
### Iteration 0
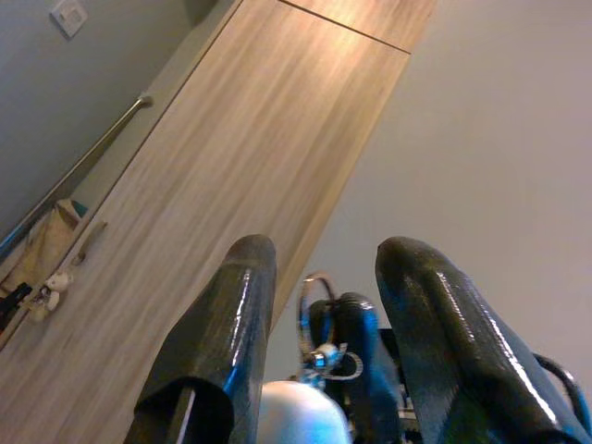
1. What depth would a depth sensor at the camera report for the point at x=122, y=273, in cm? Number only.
83.8

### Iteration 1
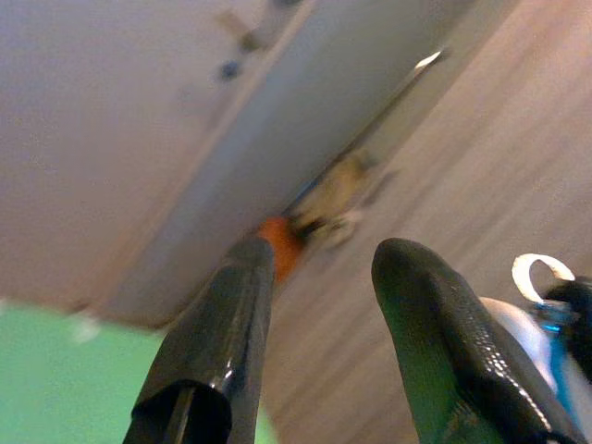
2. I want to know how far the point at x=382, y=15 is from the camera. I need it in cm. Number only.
99.7
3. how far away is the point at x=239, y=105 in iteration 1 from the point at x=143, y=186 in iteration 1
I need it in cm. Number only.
29.0
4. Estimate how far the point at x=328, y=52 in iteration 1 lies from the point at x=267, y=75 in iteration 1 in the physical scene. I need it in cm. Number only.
18.8
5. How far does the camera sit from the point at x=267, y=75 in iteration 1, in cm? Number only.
88.0
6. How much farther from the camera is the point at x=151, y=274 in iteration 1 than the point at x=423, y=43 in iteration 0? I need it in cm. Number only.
20.2
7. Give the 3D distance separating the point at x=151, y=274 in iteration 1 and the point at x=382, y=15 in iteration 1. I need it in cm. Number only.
93.3
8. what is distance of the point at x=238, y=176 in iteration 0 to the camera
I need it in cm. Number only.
91.1
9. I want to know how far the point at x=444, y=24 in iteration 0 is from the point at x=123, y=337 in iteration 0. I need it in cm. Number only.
97.8
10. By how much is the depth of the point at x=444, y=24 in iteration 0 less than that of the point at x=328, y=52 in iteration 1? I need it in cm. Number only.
12.9
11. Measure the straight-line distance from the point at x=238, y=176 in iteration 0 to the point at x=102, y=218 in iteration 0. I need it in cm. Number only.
32.7
